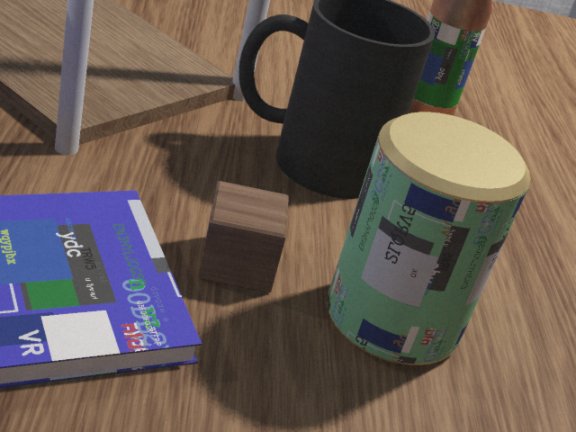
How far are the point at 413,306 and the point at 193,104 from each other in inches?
10.11

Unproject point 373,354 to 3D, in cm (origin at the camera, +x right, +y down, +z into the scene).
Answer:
(4.3, 6.9, 45.5)

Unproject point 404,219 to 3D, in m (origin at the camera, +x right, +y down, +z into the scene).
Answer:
(0.053, 0.001, 0.412)

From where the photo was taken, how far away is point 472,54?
2.171 ft

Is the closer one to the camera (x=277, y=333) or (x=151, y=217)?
(x=277, y=333)

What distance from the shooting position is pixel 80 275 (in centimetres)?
44.2

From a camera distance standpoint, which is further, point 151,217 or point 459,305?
point 151,217

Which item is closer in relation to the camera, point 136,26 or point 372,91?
point 372,91

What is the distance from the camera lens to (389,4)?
57.5 centimetres

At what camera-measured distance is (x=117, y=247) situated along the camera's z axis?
466mm

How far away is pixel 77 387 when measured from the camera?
401 mm

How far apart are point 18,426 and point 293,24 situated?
29.3 cm

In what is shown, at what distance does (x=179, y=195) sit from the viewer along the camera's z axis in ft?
1.767

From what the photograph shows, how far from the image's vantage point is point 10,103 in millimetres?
580

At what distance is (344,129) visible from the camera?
547 millimetres

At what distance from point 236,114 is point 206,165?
0.074 metres

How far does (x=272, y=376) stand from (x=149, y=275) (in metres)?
0.080
